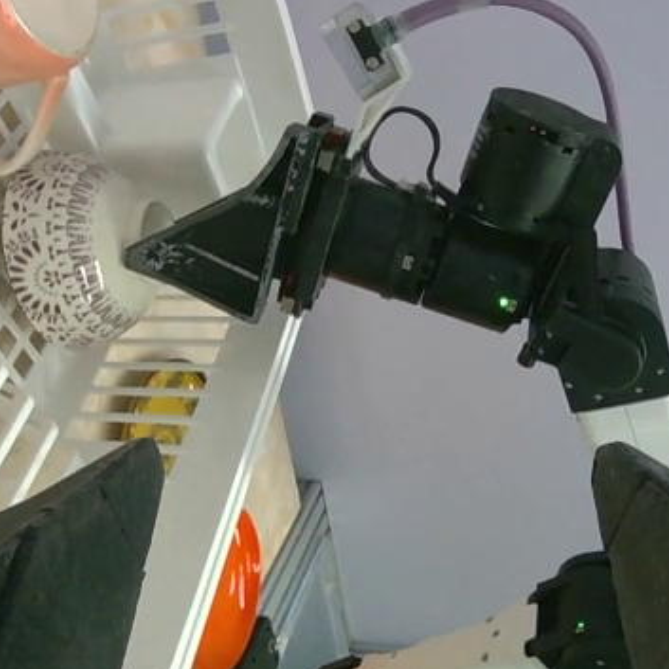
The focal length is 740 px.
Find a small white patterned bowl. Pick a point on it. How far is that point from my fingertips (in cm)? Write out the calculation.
Where the fingertips would meet: at (378, 458), depth ≈ 14.9 cm
Small white patterned bowl: at (71, 215), depth ≈ 38.4 cm
Forward = object depth − fingertip depth = 38.4 − 14.9 = 23.5 cm
Right of the fingertips ≈ -15.9 cm
Down from the fingertips ≈ -9.6 cm
Straight-line distance = √(forward² + right² + down²) = √(23.5² + (-15.9)² + (-9.6)²) = 30.0 cm
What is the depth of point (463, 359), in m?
0.819
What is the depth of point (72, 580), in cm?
10.8
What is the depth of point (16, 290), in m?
0.393
